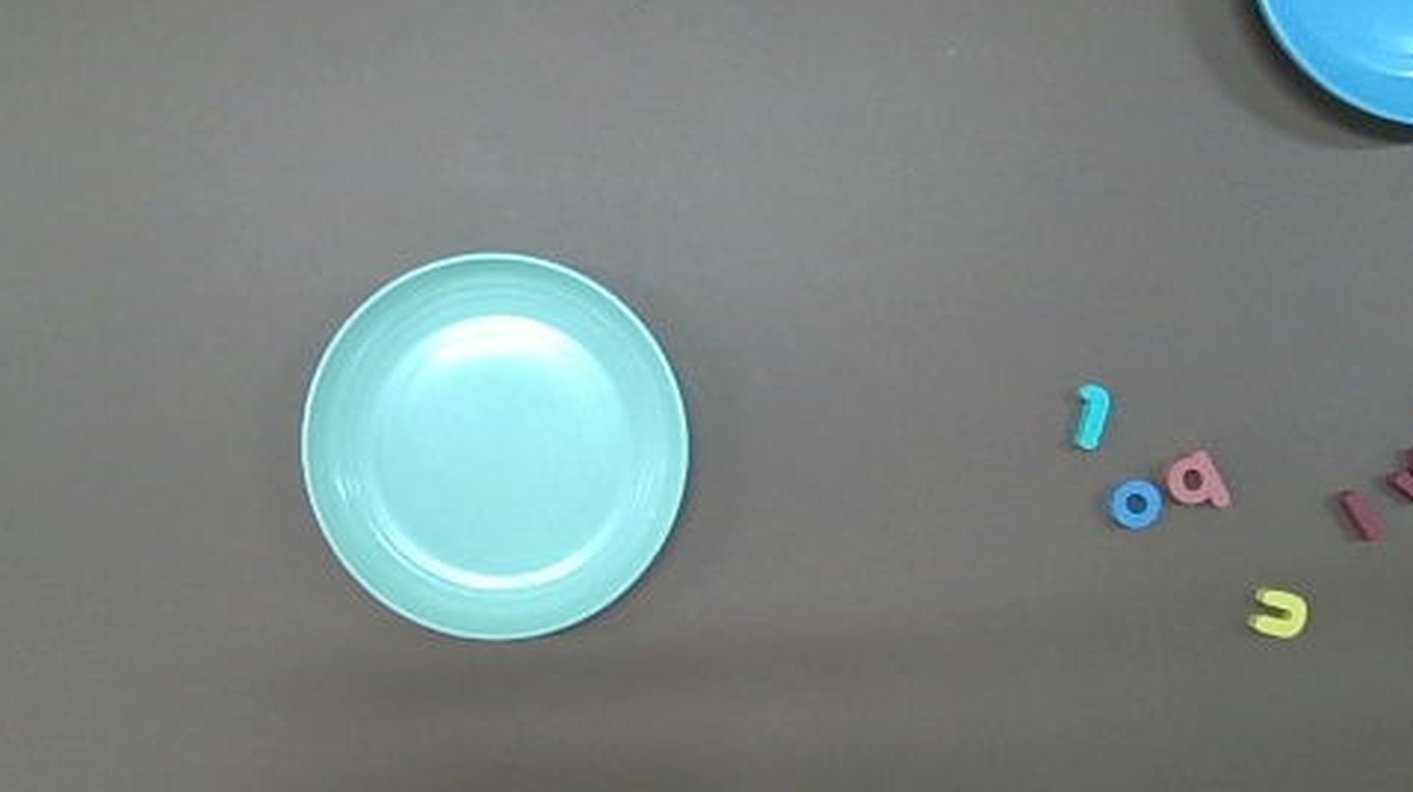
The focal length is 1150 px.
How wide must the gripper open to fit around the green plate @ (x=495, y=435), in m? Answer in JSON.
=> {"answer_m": 0.198}
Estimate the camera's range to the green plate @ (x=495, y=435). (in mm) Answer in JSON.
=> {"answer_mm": 604}
